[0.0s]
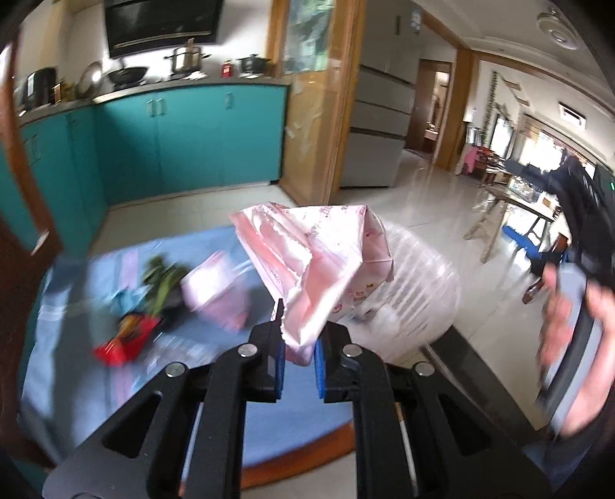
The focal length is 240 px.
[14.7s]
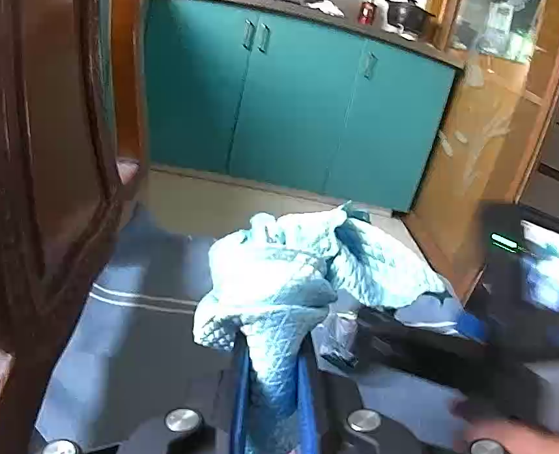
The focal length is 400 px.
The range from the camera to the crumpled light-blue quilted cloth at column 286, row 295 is 0.110 m.
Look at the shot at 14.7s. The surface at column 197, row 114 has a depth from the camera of 1.509 m.
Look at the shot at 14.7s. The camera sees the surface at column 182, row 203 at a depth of 1.435 m.
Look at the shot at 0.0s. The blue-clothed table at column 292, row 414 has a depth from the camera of 0.191 m.
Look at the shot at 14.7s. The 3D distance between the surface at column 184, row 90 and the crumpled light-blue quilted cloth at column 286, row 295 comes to 1.501 m.
